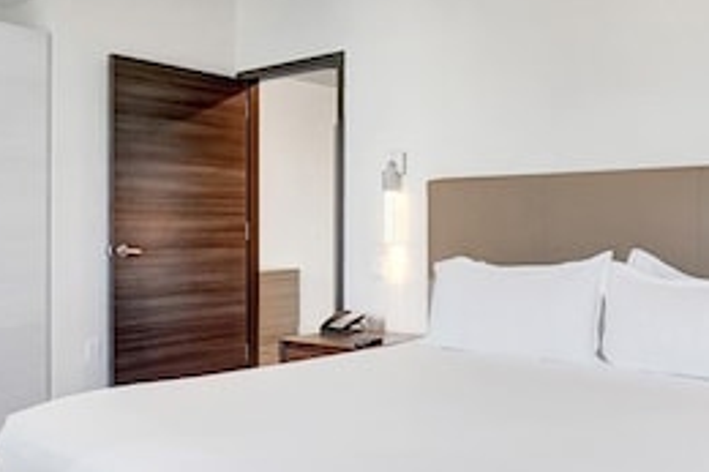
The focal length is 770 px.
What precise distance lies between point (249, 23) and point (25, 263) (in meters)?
1.95

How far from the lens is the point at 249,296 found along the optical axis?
5.13 meters

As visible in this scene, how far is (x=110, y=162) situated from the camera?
14.9 ft

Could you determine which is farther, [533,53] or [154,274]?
[154,274]

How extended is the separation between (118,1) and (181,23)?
38 cm

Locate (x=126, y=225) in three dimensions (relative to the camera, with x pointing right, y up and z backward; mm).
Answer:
(-1252, 56, -4598)

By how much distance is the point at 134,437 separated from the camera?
5.96 feet

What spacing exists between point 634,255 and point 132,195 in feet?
9.59

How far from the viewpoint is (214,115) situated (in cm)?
498

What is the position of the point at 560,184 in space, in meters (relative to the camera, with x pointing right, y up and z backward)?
(0.90, 0.22, -3.22)

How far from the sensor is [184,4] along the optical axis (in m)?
4.88

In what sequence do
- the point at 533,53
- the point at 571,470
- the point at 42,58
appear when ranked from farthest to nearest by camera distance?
the point at 42,58 > the point at 533,53 > the point at 571,470

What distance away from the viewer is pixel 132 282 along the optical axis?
4.61 metres

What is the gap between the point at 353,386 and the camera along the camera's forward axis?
241 centimetres

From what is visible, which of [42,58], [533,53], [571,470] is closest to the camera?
[571,470]

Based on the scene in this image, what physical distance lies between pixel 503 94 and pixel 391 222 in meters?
0.92

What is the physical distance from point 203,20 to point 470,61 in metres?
2.00

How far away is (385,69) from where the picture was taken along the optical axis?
4.10 m

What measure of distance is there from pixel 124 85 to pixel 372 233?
1628mm

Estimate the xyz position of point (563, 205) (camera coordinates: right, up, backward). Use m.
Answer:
(0.90, 0.13, -3.19)

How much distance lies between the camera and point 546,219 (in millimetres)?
3248

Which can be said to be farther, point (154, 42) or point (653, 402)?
point (154, 42)

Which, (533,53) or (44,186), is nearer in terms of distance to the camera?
(533,53)
